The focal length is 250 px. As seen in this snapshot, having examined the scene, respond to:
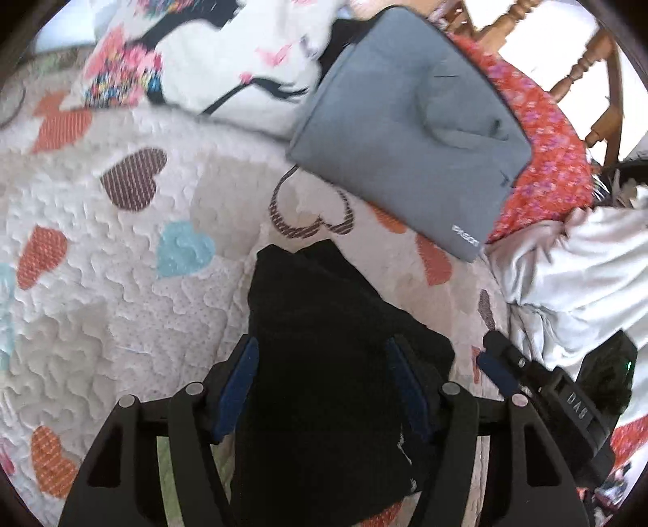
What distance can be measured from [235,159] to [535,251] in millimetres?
613

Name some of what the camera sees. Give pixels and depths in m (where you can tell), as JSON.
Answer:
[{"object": "red floral cloth", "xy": [547, 134]}, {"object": "heart-print quilt", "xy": [101, 264]}, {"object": "black pants", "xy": [324, 324], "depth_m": 0.172}, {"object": "pale crumpled garment", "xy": [587, 264]}, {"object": "printed white pillow", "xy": [227, 61]}, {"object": "grey laptop sleeve", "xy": [409, 134], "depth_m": 0.279}]

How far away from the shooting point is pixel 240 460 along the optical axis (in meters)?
0.113

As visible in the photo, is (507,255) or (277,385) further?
(507,255)

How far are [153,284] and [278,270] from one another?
0.331 ft

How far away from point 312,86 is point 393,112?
0.107 metres

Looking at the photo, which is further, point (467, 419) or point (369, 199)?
point (369, 199)

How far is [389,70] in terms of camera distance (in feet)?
0.734

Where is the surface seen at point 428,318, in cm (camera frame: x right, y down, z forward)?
(13.1, 5.7, 28.8)

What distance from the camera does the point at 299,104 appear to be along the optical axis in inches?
9.87

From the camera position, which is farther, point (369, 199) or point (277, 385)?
point (369, 199)

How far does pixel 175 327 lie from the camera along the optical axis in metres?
0.154

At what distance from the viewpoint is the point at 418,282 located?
0.307 meters

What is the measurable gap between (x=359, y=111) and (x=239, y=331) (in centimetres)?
27.6

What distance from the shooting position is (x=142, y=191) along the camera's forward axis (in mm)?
178

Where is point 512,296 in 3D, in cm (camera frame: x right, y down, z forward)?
(43.8, 5.5, 45.1)

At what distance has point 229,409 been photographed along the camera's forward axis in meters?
0.071

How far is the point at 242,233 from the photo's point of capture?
0.712 ft
